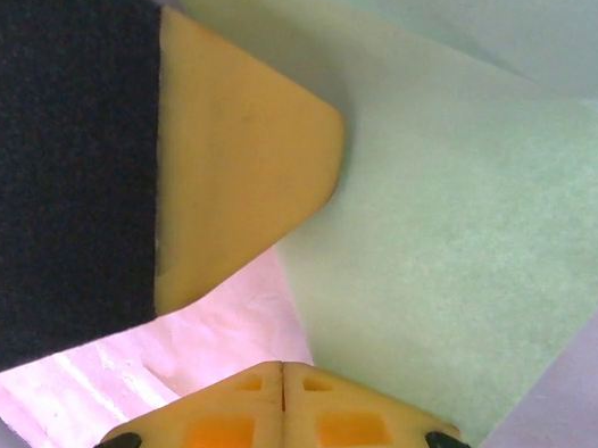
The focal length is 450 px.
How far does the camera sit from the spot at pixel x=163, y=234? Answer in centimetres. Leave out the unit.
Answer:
5
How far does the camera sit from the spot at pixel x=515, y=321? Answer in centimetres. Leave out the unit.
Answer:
8
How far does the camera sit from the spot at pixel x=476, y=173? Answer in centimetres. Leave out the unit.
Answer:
7
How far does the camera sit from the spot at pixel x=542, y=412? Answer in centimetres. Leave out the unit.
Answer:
8
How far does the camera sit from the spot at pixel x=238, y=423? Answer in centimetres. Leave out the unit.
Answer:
7
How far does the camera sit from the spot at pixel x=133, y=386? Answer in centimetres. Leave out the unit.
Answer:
13
